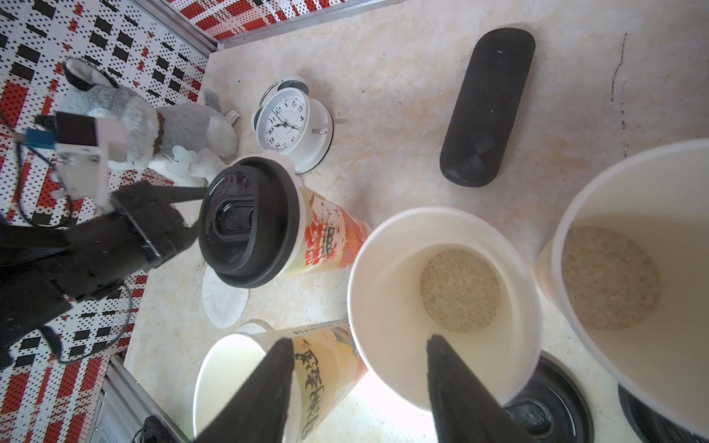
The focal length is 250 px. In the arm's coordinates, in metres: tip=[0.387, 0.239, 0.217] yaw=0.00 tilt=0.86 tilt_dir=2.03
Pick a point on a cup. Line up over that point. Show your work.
Cup: pixel (641, 349)
Spot straight below the gripper: (435, 323)
Gap right in the picture ≈ 0.118 m
Gap up in the picture ≈ -0.005 m
Picture right, in the arm's axes = (cos(yaw), sin(yaw)) = (cos(0.00), sin(0.00)) = (1.000, 0.000)
Picture up, in the arm's axes = (-sin(yaw), cos(yaw)) = (0.000, 1.000)
Move = gap right × picture right + gap up × picture up = 0.118 × (1.000, 0.000) + (-0.005) × (0.000, 1.000) = (0.118, -0.005) m
New position = tip + move = (0.387, 0.239) + (0.118, -0.005) = (0.505, 0.234) m
Distance to move = √(0.118² + (-0.005)²) = 0.118 m
Lined up before moving (within 0.02 m)? 0.118 ≥ 0.02, so no
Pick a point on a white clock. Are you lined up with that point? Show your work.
White clock: pixel (291, 123)
Spot straight below the gripper: (435, 323)
Gap right in the picture ≈ -0.188 m
Gap up in the picture ≈ 0.251 m
Picture right, in the arm's axes = (cos(yaw), sin(yaw)) = (cos(0.00), sin(0.00)) = (1.000, 0.000)
Picture up, in the arm's axes = (-sin(yaw), cos(yaw)) = (0.000, 1.000)
Move = gap right × picture right + gap up × picture up = -0.188 × (1.000, 0.000) + 0.251 × (0.000, 1.000) = (-0.188, 0.251) m
New position = tip + move = (0.387, 0.239) + (-0.188, 0.251) = (0.199, 0.490) m
Distance to move = √((-0.188)² + 0.251²) = 0.314 m
Lined up (within 0.02 m)? 0.314 ≥ 0.02, so no
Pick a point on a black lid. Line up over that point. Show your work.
Black lid: pixel (249, 213)
Spot straight below the gripper: (435, 323)
Gap right in the picture ≈ -0.096 m
Gap up in the picture ≈ 0.073 m
Picture right, in the arm's axes = (cos(yaw), sin(yaw)) = (cos(0.00), sin(0.00)) = (1.000, 0.000)
Picture up, in the arm's axes = (-sin(yaw), cos(yaw)) = (0.000, 1.000)
Move = gap right × picture right + gap up × picture up = -0.096 × (1.000, 0.000) + 0.073 × (0.000, 1.000) = (-0.096, 0.073) m
New position = tip + move = (0.387, 0.239) + (-0.096, 0.073) = (0.291, 0.312) m
Distance to move = √((-0.096)² + 0.073²) = 0.121 m
Lined up before moving (within 0.02 m)? 0.121 ≥ 0.02, so no
